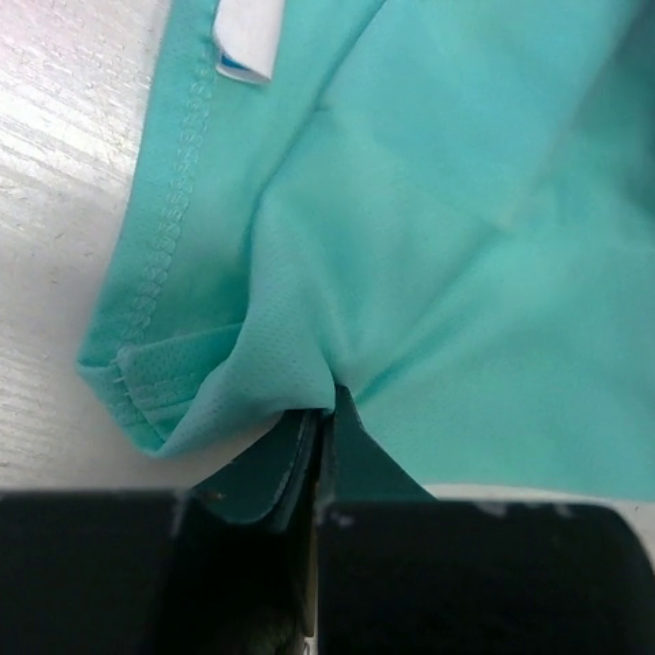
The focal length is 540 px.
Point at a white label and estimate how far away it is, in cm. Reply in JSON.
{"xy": [246, 36], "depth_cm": 12.5}
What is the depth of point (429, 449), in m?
0.174
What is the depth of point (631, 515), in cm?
23.4
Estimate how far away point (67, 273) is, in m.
0.121
